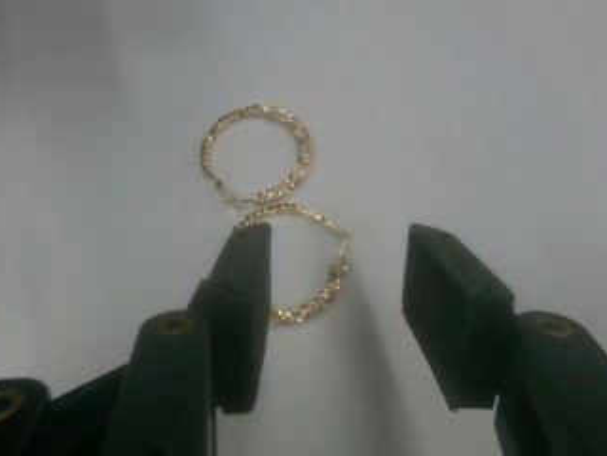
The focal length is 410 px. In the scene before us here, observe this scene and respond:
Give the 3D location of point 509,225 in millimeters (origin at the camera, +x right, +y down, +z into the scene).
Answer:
(75, -1, 150)

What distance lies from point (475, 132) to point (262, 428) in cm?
13.4

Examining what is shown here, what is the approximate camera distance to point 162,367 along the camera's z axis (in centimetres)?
5.8

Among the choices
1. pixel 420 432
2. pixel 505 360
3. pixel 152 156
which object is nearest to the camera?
pixel 505 360

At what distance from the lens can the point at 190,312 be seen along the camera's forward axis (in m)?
0.07

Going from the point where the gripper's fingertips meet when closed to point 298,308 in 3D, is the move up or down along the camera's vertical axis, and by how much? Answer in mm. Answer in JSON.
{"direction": "down", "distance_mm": 21}

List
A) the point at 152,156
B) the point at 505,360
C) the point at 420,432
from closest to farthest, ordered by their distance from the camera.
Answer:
the point at 505,360 < the point at 420,432 < the point at 152,156

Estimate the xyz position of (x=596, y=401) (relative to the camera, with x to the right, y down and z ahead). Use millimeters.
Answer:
(38, 22, 53)

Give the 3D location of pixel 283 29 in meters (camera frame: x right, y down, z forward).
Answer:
(-0.009, -0.090, 0.186)

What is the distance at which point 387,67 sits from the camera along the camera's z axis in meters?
0.18

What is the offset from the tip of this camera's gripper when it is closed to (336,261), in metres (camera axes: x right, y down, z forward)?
(0.004, 0.005, 0.034)

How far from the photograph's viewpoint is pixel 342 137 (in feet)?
0.54

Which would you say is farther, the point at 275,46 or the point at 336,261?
the point at 275,46

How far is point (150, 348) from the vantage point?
0.204ft

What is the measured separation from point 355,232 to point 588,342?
92 mm

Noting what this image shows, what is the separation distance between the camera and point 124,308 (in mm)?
143

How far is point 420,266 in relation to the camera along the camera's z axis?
0.09 meters

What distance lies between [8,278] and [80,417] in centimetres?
11.7

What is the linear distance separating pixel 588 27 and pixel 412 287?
0.17 meters

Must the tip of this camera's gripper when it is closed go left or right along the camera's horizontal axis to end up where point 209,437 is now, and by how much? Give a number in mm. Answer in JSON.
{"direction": "left", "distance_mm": 19}

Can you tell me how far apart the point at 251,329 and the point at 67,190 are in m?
0.13

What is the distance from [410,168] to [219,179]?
0.243ft

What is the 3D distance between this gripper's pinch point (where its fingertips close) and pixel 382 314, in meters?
0.04

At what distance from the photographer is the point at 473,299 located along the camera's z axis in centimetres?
7.0

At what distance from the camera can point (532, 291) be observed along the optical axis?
0.464 feet

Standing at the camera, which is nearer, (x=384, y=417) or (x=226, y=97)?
(x=384, y=417)

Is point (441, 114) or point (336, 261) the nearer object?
point (336, 261)
